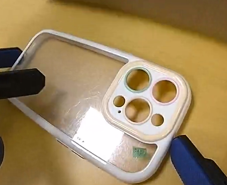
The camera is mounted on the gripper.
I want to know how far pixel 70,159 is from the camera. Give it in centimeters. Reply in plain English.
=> The depth of pixel 70,159 is 14.0 centimeters.
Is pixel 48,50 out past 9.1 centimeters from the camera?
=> yes
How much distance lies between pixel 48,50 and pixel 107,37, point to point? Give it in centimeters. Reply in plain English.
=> The direct distance between pixel 48,50 and pixel 107,37 works out to 5.6 centimeters.
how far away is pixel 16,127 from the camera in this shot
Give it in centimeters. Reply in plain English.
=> Pixel 16,127 appears at a camera distance of 16.2 centimeters.
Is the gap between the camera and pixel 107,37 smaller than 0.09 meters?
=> no
